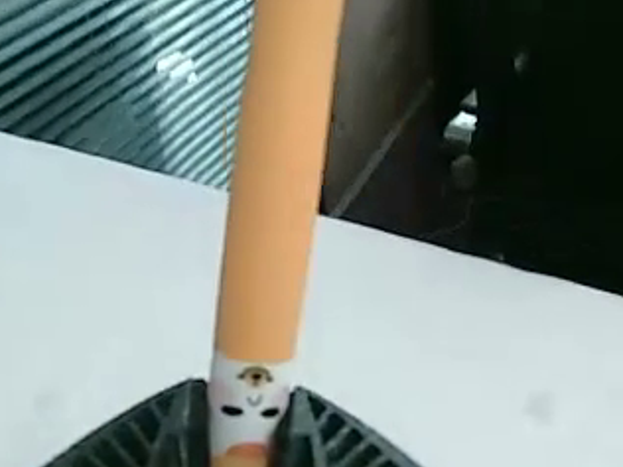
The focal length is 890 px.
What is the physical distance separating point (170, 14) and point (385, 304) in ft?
2.69

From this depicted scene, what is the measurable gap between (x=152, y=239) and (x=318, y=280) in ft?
0.41

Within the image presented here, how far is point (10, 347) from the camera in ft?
1.69

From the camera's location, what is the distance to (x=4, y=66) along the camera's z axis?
0.99m

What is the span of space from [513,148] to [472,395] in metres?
0.38

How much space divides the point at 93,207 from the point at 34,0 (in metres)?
0.48

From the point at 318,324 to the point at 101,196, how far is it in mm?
218

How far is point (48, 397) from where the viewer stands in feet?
1.58

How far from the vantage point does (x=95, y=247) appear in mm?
591

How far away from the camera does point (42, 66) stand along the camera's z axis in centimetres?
103.8

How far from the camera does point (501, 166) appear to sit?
811 mm

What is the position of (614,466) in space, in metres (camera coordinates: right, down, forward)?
(0.141, 0.109, 0.418)

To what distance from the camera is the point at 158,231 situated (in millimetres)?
601

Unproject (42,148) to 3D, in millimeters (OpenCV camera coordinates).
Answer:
(-215, -68, 704)

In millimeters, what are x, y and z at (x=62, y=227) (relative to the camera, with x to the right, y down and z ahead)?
(-174, -4, 614)

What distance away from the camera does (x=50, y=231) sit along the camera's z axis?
2.003 feet

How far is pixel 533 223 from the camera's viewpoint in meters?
0.81

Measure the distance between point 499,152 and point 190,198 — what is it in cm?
31.0
